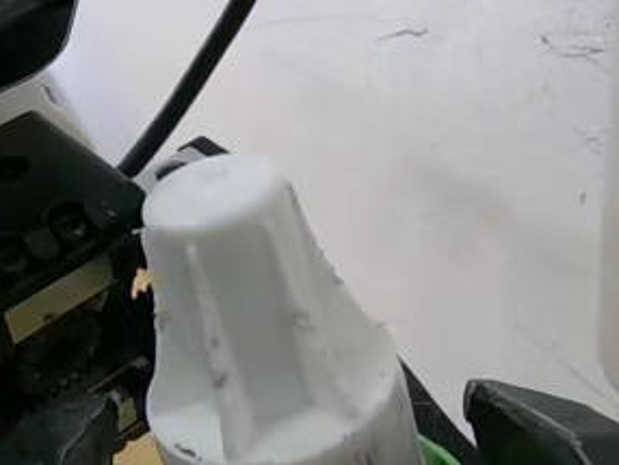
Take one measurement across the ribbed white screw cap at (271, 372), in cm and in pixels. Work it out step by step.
Real span ~ 2.7 cm
Edge pixels: (147, 410), (390, 337)
Span in pixels = sqrt((390 - 147)**2 + (410 - 337)**2) = 254 px
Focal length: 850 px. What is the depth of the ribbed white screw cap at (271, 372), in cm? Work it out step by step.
Distance = focal length * real span / span in pixels = 850 * 2.7 / 254 = 9.0 cm
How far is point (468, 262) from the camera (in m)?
0.25
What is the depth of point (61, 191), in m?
0.13
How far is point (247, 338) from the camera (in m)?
0.08
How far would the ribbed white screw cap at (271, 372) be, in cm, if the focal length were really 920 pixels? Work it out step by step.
Distance = focal length * real span / span in pixels = 920 * 2.7 / 254 = 9.8 cm
